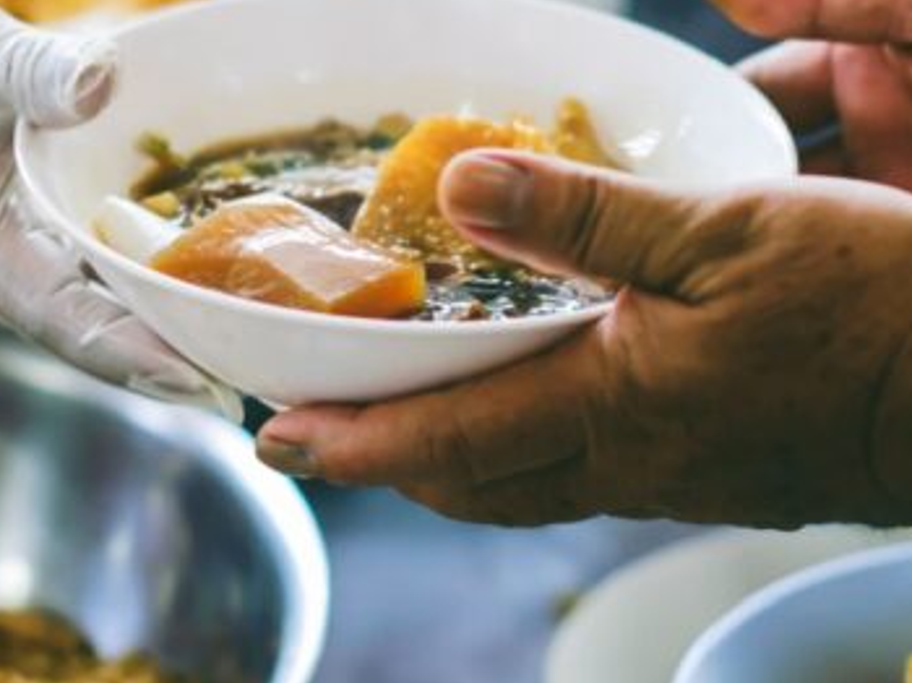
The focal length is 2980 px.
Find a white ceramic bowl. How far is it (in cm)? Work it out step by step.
Position in the image: (368, 82)
Endpoints: (37, 207), (754, 87)
Span in pixels = √((754 − 37)² + (207 − 87)²) = 727 px
Actual span ≈ 16.7 cm
Distance from the camera = focal length × actual span ÷ span in pixels = 2980 × 16.7 ÷ 727 = 68.5 cm
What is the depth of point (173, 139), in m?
0.682
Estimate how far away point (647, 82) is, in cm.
68.5
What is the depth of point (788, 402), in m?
0.600
